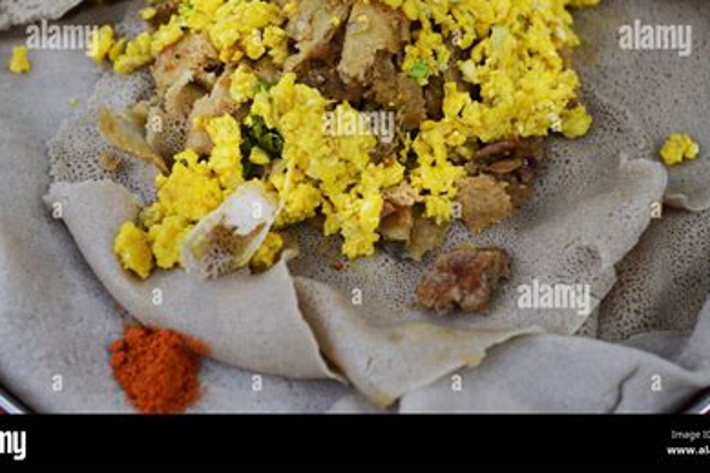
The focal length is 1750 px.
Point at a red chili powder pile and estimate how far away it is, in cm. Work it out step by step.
Position in the image: (157, 367)
Endpoints: (115, 340), (198, 397)
Size in the image = sqrt((198 - 115)^2 + (397 - 340)^2) = 101 px
Physical size: about 3.8 cm
Distance from the camera = focal length * physical size / size in the image = 1750 * 3.8 / 101 = 65.8 cm
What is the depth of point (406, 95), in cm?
69.5
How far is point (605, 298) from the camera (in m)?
0.696
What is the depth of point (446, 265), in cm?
68.4
